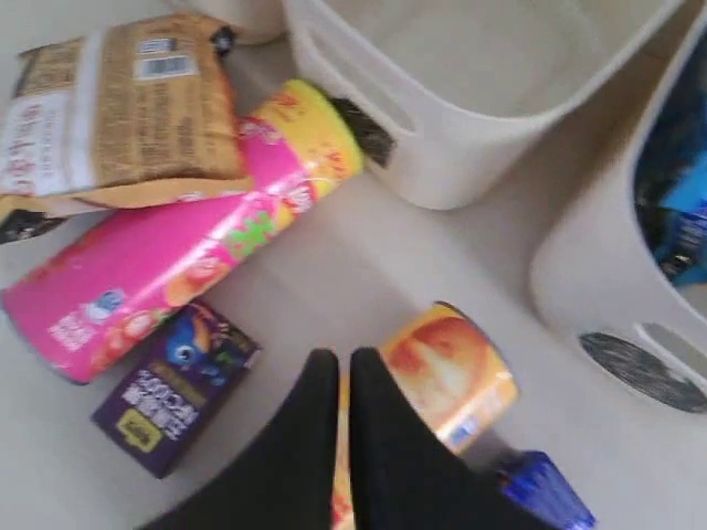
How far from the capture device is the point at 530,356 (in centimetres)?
35.1

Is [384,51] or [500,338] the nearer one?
[500,338]

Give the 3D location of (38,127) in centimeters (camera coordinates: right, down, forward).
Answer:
(-17.0, -6.2, 29.8)

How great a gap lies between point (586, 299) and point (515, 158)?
84 millimetres

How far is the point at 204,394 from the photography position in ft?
0.979

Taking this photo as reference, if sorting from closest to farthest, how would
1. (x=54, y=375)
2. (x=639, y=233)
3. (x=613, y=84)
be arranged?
1. (x=639, y=233)
2. (x=54, y=375)
3. (x=613, y=84)

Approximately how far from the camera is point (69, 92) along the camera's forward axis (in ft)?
1.026

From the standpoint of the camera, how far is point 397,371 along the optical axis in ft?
0.930

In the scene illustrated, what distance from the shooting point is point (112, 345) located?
290 mm

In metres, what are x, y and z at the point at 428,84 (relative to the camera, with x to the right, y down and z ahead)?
(0.056, -0.116, 0.403)

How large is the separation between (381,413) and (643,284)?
187mm

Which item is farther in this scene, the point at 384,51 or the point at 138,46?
the point at 384,51

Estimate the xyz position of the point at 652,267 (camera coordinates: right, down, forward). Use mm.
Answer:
(121, 11, 221)

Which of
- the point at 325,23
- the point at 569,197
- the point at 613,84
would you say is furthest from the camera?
the point at 613,84

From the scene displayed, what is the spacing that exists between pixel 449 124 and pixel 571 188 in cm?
18.2

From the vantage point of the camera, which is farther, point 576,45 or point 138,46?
point 576,45

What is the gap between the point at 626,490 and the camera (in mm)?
329

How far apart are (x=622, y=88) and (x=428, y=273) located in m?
0.214

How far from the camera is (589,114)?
0.410m

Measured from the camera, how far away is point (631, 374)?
12.62 inches

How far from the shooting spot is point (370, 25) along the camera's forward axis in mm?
413

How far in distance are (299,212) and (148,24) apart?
15.7 cm

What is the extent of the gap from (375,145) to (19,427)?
0.266 metres
